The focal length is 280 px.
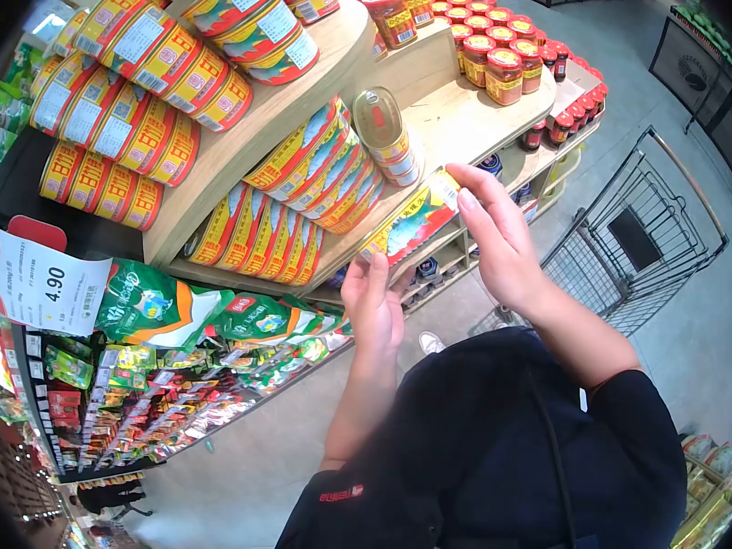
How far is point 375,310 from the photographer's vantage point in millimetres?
315

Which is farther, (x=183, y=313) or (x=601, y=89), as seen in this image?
(x=601, y=89)

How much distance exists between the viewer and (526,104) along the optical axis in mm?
431

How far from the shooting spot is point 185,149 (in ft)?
0.761

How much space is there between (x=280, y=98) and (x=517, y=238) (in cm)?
24.1

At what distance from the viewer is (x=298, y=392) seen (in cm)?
177.4

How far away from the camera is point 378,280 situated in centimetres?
30.6

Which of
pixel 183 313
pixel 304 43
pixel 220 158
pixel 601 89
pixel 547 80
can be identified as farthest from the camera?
pixel 601 89

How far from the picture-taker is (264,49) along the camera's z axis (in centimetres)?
17.0

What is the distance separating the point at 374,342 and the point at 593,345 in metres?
0.249

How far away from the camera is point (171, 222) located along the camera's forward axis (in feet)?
0.795

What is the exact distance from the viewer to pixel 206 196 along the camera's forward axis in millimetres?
239

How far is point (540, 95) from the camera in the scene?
0.421 m

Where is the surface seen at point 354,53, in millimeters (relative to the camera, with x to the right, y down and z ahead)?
(-13, -211, 208)

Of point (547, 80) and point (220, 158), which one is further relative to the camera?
point (547, 80)

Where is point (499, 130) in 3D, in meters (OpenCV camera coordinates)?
(0.254, -0.279, 0.444)

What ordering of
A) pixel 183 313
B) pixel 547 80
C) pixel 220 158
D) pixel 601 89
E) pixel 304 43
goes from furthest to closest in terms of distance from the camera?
pixel 601 89
pixel 547 80
pixel 183 313
pixel 220 158
pixel 304 43

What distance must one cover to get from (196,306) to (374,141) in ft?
1.096

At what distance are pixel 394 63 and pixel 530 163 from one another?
20.91 inches

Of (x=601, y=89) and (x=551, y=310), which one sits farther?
(x=601, y=89)

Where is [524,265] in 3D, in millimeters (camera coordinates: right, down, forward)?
(127, -8, 201)

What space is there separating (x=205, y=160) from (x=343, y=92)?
0.287m

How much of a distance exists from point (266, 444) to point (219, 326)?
1916mm
